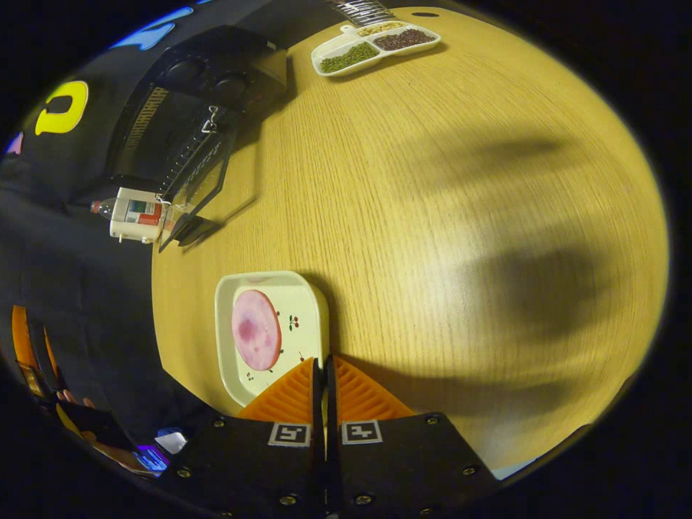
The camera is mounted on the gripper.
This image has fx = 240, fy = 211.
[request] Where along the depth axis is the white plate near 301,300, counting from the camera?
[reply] 157 millimeters.
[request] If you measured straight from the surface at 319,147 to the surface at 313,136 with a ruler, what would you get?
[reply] 20 millimeters.
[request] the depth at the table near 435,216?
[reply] 116 millimeters.
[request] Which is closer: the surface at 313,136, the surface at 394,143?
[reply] The surface at 394,143.
